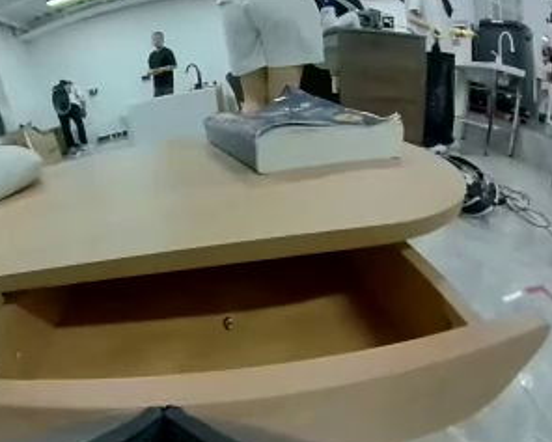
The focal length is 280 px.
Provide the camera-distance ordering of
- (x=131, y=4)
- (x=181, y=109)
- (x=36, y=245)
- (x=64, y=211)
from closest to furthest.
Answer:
1. (x=36, y=245)
2. (x=64, y=211)
3. (x=181, y=109)
4. (x=131, y=4)

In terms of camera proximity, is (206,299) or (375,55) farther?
(375,55)

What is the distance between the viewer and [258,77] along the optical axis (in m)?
1.15

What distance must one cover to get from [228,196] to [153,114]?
7.359 feet

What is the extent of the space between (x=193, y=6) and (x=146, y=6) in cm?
80.0

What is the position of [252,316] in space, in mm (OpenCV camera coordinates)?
(-17, 82, 237)

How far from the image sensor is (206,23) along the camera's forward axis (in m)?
4.45

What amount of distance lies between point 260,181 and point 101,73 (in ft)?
18.13

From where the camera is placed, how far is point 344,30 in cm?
111.7

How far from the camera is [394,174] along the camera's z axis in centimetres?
27.0

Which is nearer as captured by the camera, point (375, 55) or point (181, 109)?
point (375, 55)

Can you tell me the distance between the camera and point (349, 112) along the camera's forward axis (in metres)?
0.36

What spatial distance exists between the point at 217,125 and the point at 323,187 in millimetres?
213

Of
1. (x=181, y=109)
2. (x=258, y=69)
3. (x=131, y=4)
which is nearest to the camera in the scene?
(x=258, y=69)

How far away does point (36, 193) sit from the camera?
0.30m

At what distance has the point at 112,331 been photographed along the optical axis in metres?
0.20

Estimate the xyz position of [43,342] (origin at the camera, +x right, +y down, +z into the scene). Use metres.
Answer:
(-0.200, 0.108, 0.173)

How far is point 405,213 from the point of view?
194 mm

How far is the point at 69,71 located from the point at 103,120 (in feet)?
3.65

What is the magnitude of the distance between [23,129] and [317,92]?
11.316ft

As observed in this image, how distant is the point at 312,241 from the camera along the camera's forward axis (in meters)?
0.17

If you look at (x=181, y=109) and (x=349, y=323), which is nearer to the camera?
(x=349, y=323)

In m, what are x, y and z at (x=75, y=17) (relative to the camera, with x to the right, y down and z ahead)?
(-3.010, -3.722, 3.506)
